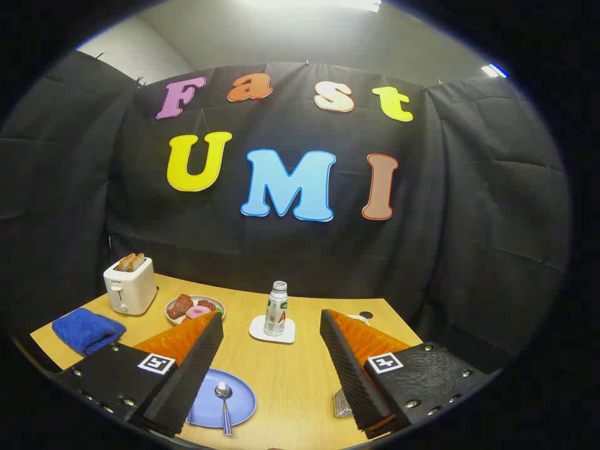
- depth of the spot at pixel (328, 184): 25.9 inches
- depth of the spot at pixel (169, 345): 2.8 inches
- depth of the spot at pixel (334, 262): 27.2 inches
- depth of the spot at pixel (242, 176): 25.7 inches
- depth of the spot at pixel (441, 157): 25.1 inches
